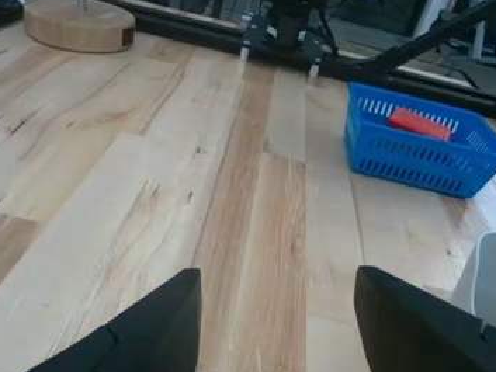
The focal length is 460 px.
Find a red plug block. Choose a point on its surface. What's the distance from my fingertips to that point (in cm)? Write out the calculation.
Where the fingertips would meet: at (285, 287), depth ≈ 11.0 cm
Red plug block: at (406, 120), depth ≈ 51.7 cm
Ahead = object depth - fingertip depth = 51.7 - 11.0 = 40.7 cm
Right of the fingertips ≈ 17.6 cm
Down from the fingertips ≈ -11.9 cm
Straight-line distance = √(ahead² + right² + down²) = √(40.7² + 17.6² + (-11.9)²) = 45.9 cm
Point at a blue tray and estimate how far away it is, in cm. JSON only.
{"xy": [451, 167], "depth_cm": 44.2}
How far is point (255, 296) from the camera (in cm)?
29.0
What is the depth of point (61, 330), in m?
0.240
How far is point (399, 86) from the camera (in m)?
0.701
